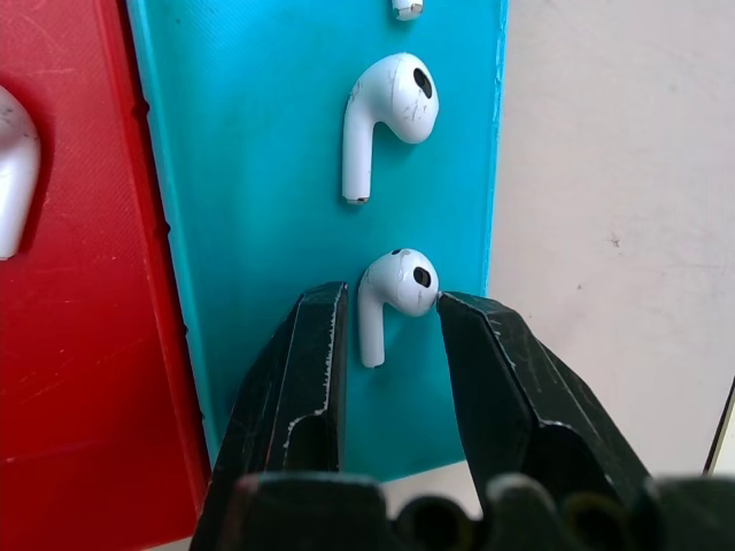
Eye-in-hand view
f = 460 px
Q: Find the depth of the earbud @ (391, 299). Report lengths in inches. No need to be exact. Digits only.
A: 4
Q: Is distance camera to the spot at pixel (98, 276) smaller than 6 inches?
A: yes
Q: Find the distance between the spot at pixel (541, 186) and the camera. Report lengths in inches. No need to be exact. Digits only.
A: 5
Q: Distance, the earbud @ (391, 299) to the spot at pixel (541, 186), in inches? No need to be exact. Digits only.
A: 2
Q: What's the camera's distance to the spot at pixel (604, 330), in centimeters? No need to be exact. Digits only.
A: 15
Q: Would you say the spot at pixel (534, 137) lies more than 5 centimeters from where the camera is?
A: yes
